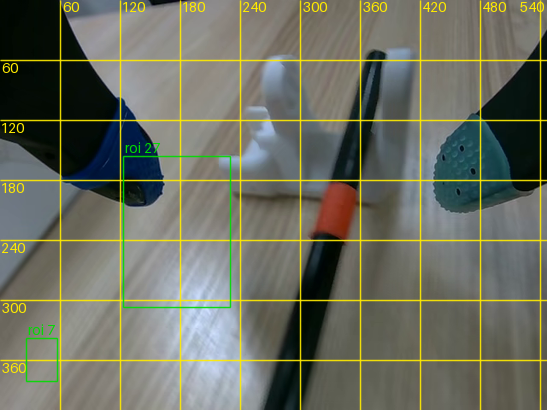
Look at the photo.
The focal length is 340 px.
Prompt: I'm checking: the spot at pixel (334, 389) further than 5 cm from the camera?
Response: yes

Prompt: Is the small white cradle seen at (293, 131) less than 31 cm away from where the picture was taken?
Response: yes

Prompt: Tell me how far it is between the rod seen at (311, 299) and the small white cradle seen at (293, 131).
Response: approx. 7.5 cm

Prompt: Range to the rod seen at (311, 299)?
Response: approx. 10.1 cm

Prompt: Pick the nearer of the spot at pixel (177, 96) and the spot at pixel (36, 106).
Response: the spot at pixel (36, 106)

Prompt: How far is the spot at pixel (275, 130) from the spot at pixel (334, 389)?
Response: approx. 10.3 cm

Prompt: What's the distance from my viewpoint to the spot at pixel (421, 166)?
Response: approx. 16.3 cm

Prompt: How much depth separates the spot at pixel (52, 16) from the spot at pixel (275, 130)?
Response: approx. 7.9 cm

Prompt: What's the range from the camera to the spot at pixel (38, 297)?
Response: approx. 16.1 cm

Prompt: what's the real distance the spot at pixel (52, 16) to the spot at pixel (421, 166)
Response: approx. 15.5 cm

